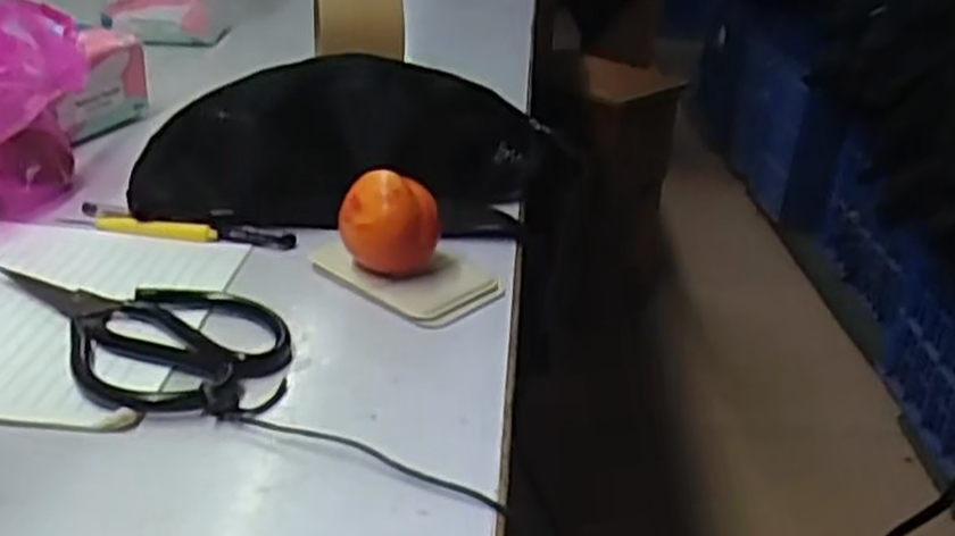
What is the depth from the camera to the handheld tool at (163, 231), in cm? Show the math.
Edges: (59, 221), (297, 242)
True span across the view ≈ 14.8 cm
Span in the image = √((297 − 59)² + (242 − 221)²) = 239 px
Focal length ≈ 890 px
Distance from the camera = focal length × true span ÷ span in the image = 890 × 14.8 ÷ 239 = 55.1 cm
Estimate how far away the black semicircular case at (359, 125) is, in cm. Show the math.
Edges: (154, 133), (563, 153)
True span across the view ≈ 27.3 cm
Span in the image = √((563 − 154)² + (153 − 133)²) = 409 px
Distance from the camera = focal length × true span ÷ span in the image = 890 × 27.3 ÷ 409 = 59.4 cm
